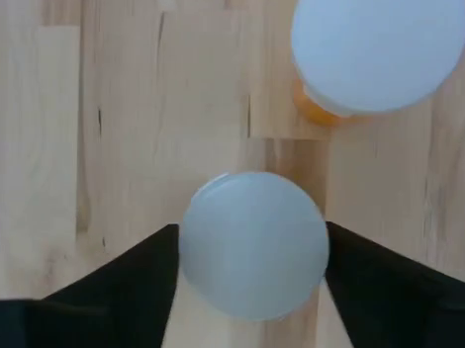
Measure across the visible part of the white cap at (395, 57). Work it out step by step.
True size: about 4.2 cm
Endpoints: (294, 57), (459, 57)
Size in the image = 459 - 294 = 165 px
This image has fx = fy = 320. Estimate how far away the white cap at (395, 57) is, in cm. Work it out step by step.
Distance = focal length * true size / size in the image = 320 * 4.2 / 165 = 8.1 cm
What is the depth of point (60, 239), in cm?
17.8
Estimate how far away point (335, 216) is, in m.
0.153
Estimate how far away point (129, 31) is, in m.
0.164
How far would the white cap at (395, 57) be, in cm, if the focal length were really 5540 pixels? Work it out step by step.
Distance = focal length * true size / size in the image = 5540 * 4.2 / 165 = 141.0 cm
